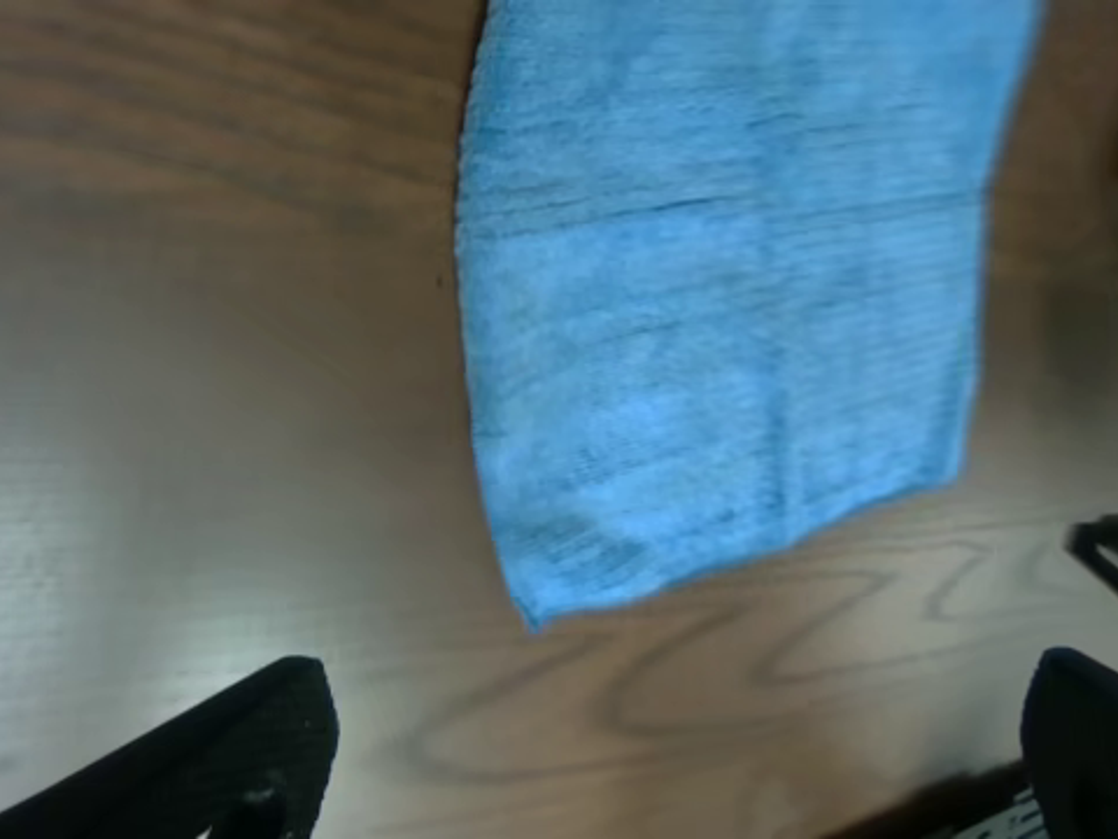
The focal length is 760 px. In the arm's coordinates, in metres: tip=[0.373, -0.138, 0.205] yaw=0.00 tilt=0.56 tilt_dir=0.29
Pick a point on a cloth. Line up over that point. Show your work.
Cloth: pixel (730, 150)
Going straight down, the gripper lands at: (350, 357)
Offset right in the image ≈ 0.163 m
Offset up in the image ≈ 0.075 m
Image right, in the arm's axes = (cos(yaw), sin(yaw)) = (cos(0.00), sin(0.00)) = (1.000, 0.000)
Image up, in the arm's axes = (-sin(yaw), cos(yaw)) = (0.000, 1.000)
Move = offset right × image right + offset up × image up = 0.163 × (1.000, 0.000) + 0.075 × (0.000, 1.000) = (0.163, 0.075) m
New position = tip + move = (0.373, -0.138) + (0.163, 0.075) = (0.536, -0.063) m
Length of the move = √(0.163² + 0.075²) = 0.179 m
Lined up to begin with (within 0.02 m)? 0.179 ≥ 0.02, so no
